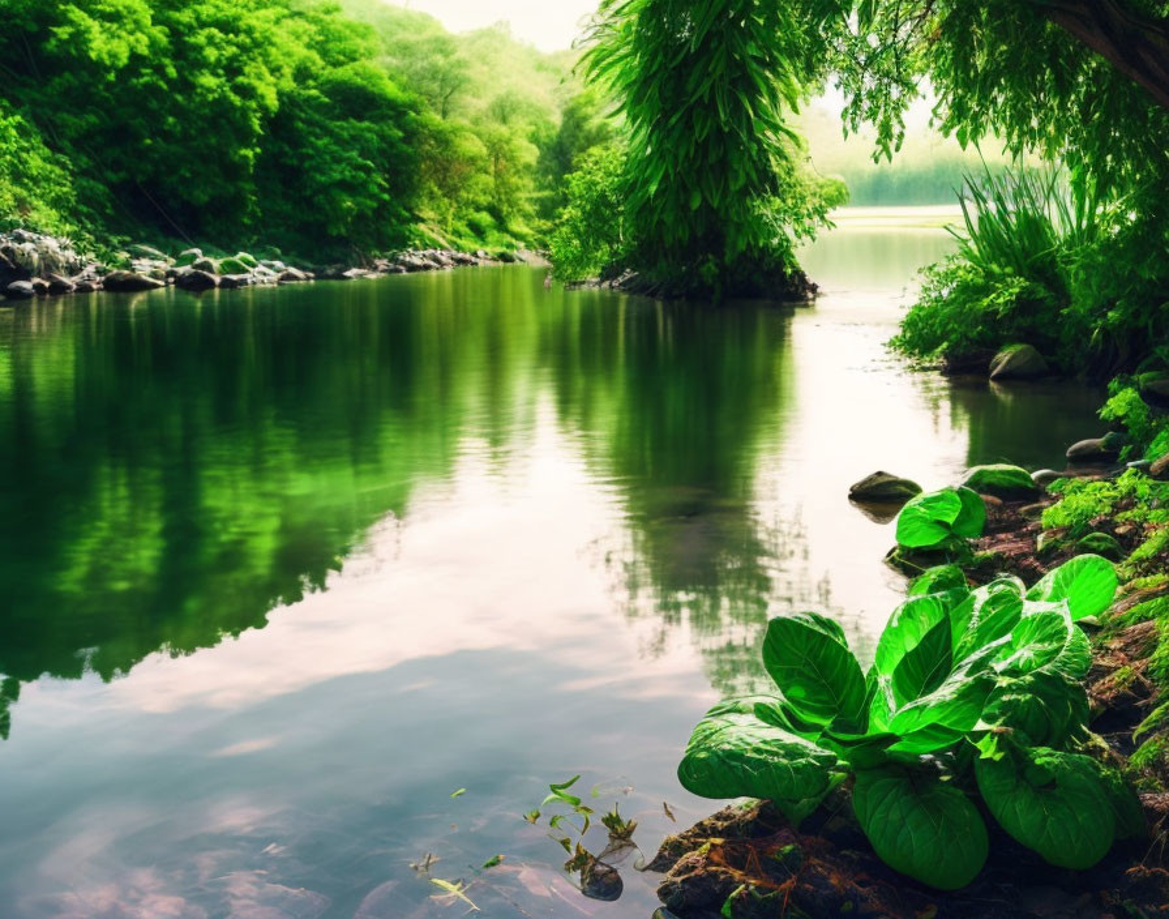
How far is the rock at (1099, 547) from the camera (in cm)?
589.1
